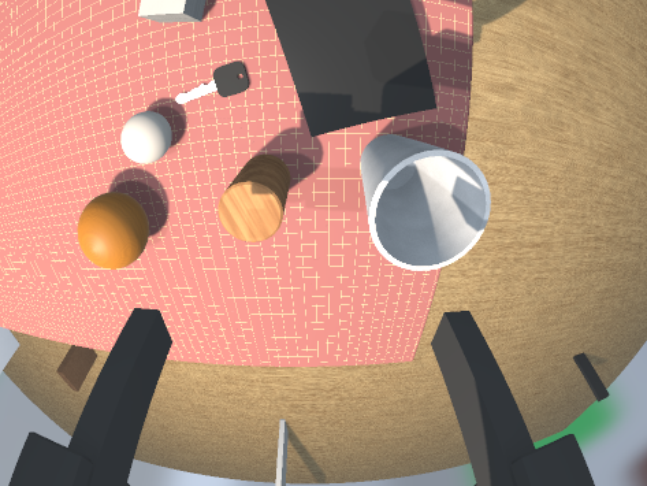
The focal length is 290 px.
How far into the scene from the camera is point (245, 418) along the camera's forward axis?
6.539 ft

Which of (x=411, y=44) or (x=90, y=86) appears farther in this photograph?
(x=90, y=86)

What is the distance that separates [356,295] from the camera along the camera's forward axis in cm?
28.8

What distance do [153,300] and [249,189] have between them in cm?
21.7

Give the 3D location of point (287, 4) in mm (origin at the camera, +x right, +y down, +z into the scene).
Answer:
(-14, -103, 98)

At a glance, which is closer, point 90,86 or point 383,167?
point 383,167

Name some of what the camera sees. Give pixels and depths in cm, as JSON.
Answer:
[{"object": "cup", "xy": [421, 201], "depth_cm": 19.9}, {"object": "cylinder", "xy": [256, 199], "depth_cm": 16.1}, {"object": "ball", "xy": [145, 137], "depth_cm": 16.6}, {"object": "block", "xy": [342, 22], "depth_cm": 10.3}, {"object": "key", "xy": [220, 82], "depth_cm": 18.1}]

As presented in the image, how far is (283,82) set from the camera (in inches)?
7.39

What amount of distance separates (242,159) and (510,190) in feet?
4.102

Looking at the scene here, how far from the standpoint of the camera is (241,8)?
0.513ft

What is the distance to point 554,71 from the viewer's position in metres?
0.813

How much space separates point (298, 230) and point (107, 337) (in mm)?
325

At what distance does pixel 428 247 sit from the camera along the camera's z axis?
167 millimetres

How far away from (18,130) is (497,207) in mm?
1441

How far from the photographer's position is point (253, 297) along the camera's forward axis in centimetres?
28.6

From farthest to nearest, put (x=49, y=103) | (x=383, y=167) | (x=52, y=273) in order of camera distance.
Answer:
(x=52, y=273), (x=49, y=103), (x=383, y=167)

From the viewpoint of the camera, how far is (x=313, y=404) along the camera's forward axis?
1867 millimetres

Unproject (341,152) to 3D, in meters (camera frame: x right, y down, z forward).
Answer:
(0.014, -0.068, 0.216)
